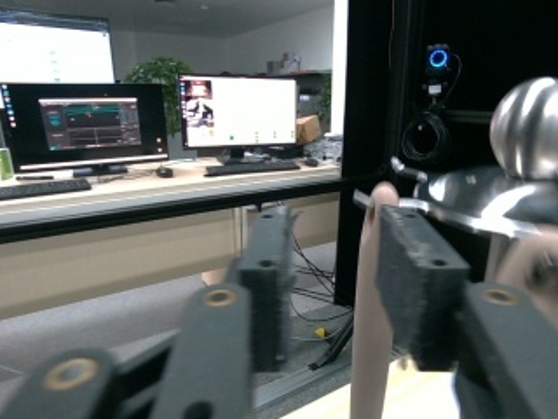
What distance is pixel (231, 145) from the camera at? Tell me briefly.
Answer:
The depth is 1.98 metres.
How much farther away does pixel (126, 39) sit than pixel (185, 343)? Tell me briefly.
Answer:
Roughly 5.16 metres.
If I drew a straight line from pixel (231, 145) to pixel (27, 96), how long would it be? Tell me briefly.
Answer:
Estimated: 0.87 metres.
camera distance: pixel (543, 110) less than pixel (27, 96)?
Answer:
Yes.
Give the depth of pixel (309, 110) relative to the camera. Tell me briefly.
Answer:
Maybe 5.79 metres.
Tell me the distance from the viewpoint to pixel (44, 95). Tell me briefly.
Answer:
About 1.62 metres from the camera.
